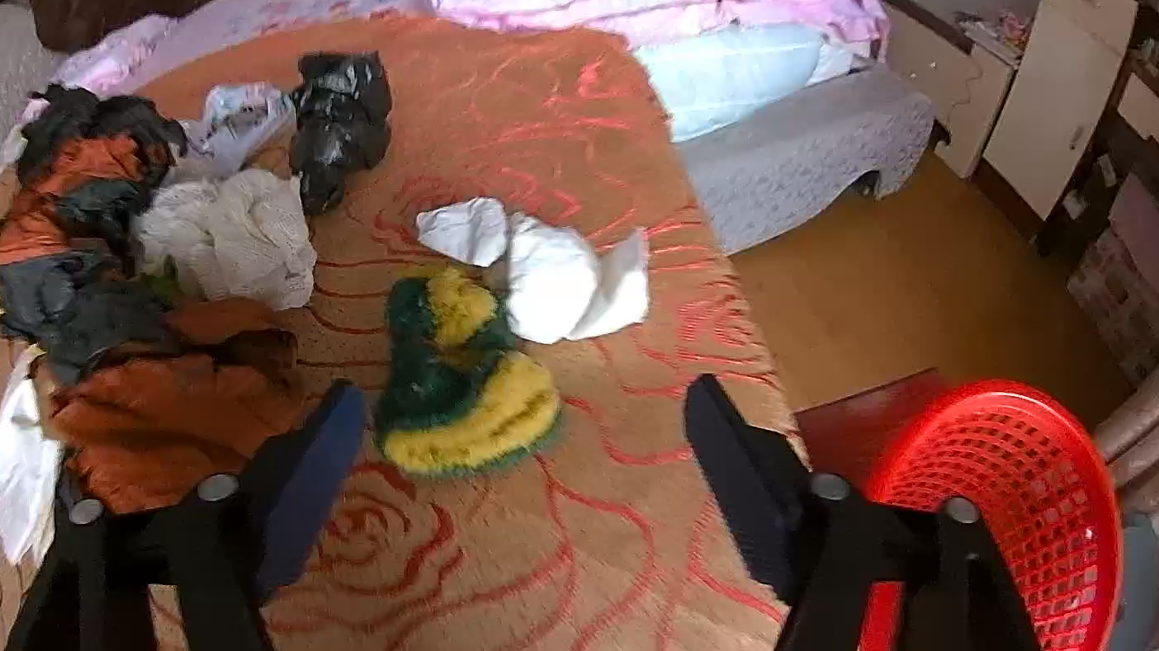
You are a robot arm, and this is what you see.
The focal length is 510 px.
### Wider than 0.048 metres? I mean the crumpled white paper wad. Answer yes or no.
no

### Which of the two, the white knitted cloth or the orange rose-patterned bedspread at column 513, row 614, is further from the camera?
the white knitted cloth

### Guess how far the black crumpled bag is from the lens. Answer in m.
approx. 0.200 metres

